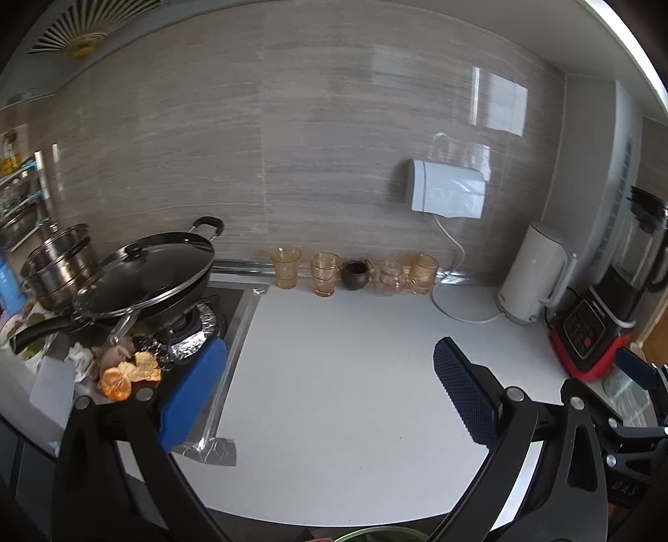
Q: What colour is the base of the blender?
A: The blender's base is red and black.
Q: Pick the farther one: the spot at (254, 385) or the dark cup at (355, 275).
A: the dark cup at (355, 275)
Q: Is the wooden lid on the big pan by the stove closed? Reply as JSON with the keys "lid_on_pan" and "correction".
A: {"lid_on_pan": true, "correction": "The lid is see-through glass with a metal rim, not wooden."}
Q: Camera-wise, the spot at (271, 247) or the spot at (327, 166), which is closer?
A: the spot at (327, 166)
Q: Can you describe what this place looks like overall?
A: This is a kitchen seen through a wide-angle lens, with a pale counter in front of a greyish stone-look wall. Cookware sits around a stove on the left, a few small cups line the back of the counter, and some appliances stand on the right. Black gripper parts reach in from the bottom of the view.
